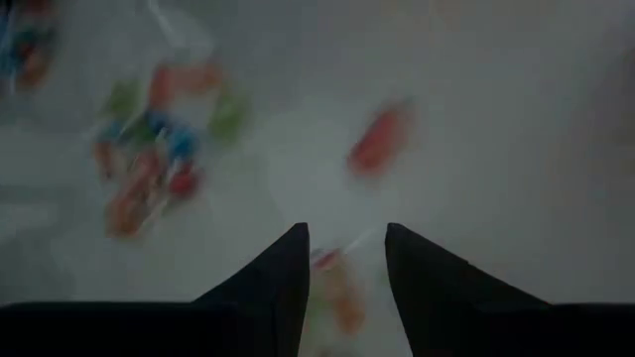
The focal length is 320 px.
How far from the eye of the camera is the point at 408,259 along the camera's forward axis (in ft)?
0.277

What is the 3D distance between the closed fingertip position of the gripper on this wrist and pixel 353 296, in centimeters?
13.0

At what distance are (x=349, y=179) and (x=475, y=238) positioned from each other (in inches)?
3.72

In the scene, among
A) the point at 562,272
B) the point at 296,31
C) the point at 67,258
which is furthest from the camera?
the point at 67,258

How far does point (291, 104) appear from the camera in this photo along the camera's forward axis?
0.280 metres

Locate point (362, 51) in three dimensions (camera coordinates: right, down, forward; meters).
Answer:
(0.034, -0.107, 0.267)

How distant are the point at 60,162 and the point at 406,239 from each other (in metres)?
0.440

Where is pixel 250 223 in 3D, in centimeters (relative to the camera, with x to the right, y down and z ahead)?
(-5.8, 3.6, 26.7)

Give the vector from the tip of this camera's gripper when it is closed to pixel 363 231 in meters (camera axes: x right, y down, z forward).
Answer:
(0.020, 0.018, 0.123)

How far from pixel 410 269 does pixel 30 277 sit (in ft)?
1.444

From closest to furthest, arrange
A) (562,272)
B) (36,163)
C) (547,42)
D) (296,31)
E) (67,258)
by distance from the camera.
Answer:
(562,272), (547,42), (296,31), (67,258), (36,163)

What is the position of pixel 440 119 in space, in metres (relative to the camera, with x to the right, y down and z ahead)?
(0.085, -0.044, 0.231)

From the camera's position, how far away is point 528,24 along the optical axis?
0.734 feet

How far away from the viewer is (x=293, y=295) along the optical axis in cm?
7.2

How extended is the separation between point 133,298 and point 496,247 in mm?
303

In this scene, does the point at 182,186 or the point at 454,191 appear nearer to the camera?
the point at 454,191

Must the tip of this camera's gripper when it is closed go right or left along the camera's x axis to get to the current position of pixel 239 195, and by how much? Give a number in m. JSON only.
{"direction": "left", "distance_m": 0.080}

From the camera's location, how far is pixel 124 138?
13.53 inches

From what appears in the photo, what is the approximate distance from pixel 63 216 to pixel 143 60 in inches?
7.70

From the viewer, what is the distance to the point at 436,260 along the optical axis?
0.249ft

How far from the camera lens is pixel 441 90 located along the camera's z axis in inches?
9.27

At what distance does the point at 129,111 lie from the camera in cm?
35.1

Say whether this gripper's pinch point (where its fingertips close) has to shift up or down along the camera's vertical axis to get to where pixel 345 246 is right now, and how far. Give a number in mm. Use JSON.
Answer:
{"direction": "down", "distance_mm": 29}

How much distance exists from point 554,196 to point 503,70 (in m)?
0.092

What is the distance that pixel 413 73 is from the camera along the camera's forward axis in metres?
0.246

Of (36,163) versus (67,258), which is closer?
(67,258)

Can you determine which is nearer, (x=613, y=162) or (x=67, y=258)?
(x=613, y=162)
